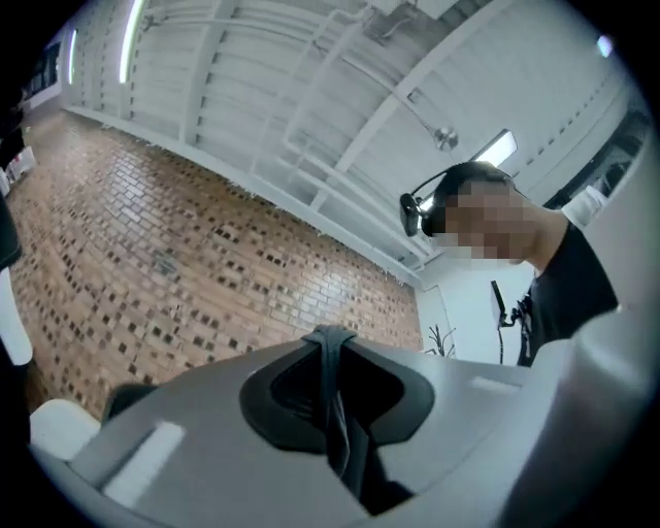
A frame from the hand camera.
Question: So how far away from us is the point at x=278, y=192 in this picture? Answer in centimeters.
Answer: About 137.5 cm.

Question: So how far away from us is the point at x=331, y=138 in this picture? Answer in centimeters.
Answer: About 127.9 cm.

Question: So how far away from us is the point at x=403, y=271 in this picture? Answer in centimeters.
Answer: About 203.3 cm.

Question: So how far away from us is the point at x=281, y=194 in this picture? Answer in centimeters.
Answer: About 138.5 cm.

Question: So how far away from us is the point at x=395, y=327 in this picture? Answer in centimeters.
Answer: About 144.7 cm.

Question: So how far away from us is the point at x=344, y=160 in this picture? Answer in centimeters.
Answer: About 127.3 cm.

